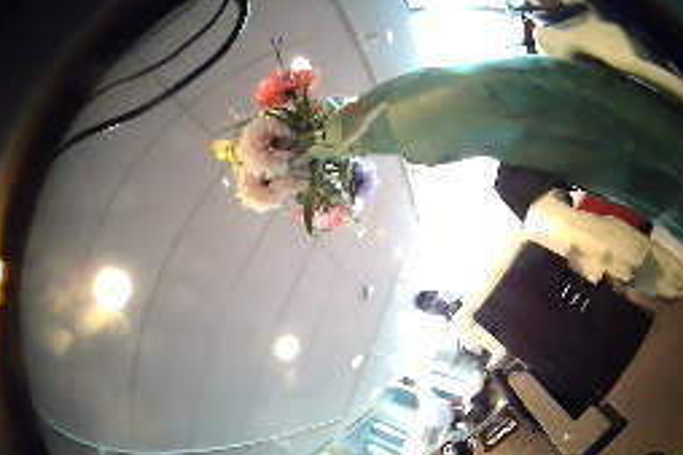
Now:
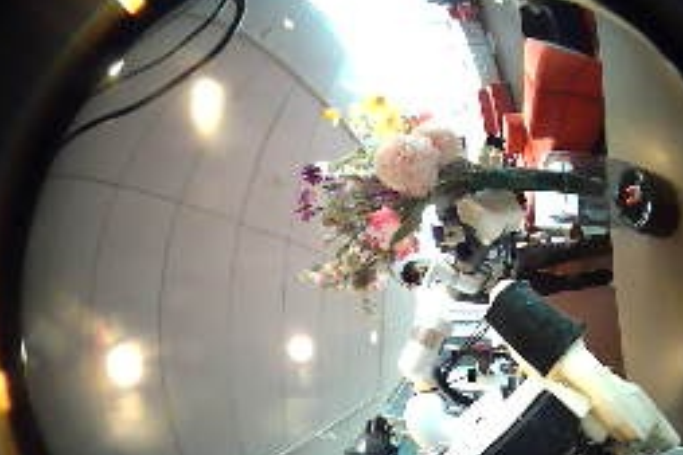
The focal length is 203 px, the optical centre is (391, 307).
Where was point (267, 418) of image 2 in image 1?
[231, 406]
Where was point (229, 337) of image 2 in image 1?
[226, 311]
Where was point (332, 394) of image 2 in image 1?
[300, 403]
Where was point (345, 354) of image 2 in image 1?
[326, 368]
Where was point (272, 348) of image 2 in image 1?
[262, 338]
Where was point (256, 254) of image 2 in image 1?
[283, 241]
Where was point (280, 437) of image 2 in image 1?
[237, 429]
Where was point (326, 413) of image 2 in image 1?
[289, 420]
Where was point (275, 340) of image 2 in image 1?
[268, 331]
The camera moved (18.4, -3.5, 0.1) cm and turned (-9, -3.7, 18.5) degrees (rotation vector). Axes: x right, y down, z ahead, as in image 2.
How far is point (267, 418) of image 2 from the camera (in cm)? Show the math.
Match in image 1: (231, 406)
Lens distortion: too large to triangulate
Depth ≈ 159.4 cm
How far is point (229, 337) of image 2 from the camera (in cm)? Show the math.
Match in image 1: (226, 311)
Lens distortion: too large to triangulate
Depth ≈ 135.0 cm
